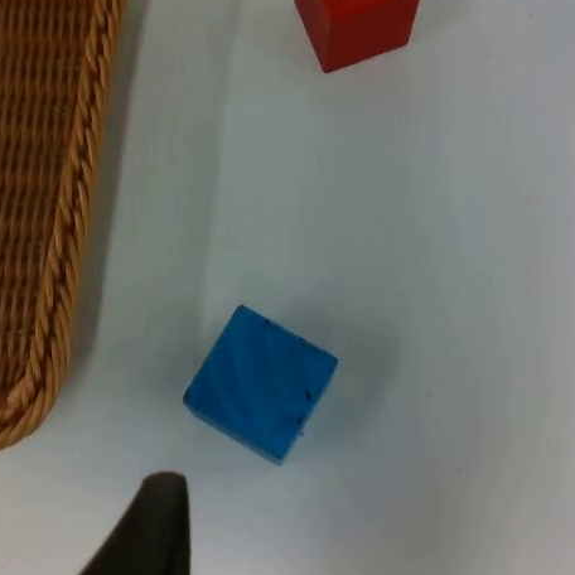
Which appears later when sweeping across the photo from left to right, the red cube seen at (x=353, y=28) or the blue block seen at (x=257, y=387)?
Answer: the red cube
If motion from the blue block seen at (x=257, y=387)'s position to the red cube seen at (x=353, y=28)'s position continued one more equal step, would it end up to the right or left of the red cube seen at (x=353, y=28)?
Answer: right
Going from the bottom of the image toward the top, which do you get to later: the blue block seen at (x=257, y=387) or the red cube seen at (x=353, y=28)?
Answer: the red cube
